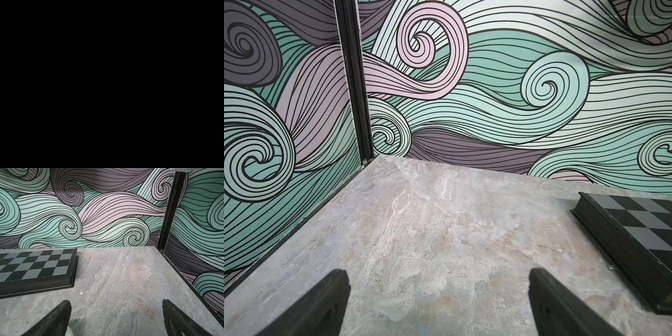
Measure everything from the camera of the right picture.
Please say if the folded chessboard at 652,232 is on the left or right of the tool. right
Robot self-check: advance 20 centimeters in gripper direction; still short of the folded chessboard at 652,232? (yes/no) No.
